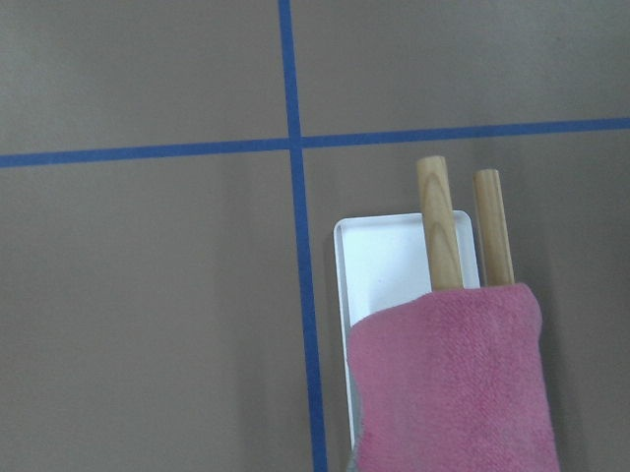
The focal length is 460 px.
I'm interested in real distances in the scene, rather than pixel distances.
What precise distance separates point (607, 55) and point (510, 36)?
0.088 metres

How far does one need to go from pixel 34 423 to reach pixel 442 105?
0.361m

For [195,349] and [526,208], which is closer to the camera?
[195,349]

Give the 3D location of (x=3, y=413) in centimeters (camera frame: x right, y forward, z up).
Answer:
(-19.8, 28.8, -11.1)

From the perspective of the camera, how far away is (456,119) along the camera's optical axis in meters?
0.356

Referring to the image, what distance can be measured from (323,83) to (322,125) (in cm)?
3.4

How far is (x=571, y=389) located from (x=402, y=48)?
28.8cm

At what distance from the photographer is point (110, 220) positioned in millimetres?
313

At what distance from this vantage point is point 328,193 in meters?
0.335

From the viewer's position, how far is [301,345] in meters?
0.317

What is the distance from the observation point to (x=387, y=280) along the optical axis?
33.0 centimetres

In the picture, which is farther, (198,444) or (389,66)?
(389,66)

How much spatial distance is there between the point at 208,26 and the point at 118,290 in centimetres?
20.4

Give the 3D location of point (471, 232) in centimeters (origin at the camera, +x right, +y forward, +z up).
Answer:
(11.5, 34.0, 0.5)

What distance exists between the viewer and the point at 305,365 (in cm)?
31.5

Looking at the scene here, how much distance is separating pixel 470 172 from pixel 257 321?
7.67 inches

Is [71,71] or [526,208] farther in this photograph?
[526,208]

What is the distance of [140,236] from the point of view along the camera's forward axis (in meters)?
0.314

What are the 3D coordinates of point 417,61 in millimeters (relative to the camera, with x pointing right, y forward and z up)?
(80, 359, 139)

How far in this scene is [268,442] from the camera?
0.305 m

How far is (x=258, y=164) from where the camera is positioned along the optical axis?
1.087ft

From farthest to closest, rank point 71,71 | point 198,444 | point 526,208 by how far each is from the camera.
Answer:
point 526,208 → point 71,71 → point 198,444

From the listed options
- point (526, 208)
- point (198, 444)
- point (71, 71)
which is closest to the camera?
point (198, 444)
